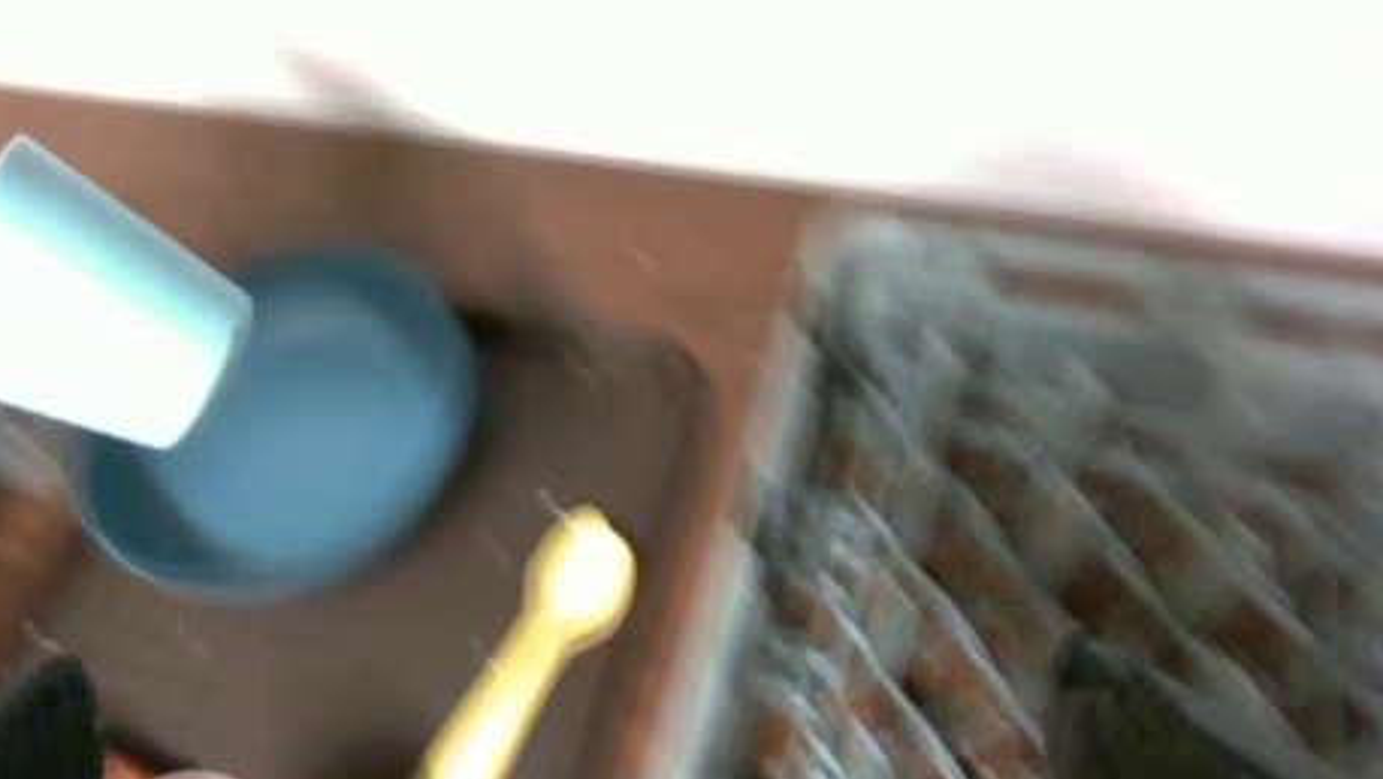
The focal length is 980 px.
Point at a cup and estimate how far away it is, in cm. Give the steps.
Location: (70, 318)
Edges: (21, 406), (136, 214)
Apparent span = sqrt((136 - 21)**2 + (406 - 214)**2) = 224 px
Physical span ~ 7.0 cm
Depth = focal length * physical span / apparent span = 980 * 7.0 / 224 = 30.6 cm
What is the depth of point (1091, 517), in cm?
42.0
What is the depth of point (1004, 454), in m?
0.445
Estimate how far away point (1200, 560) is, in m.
0.405
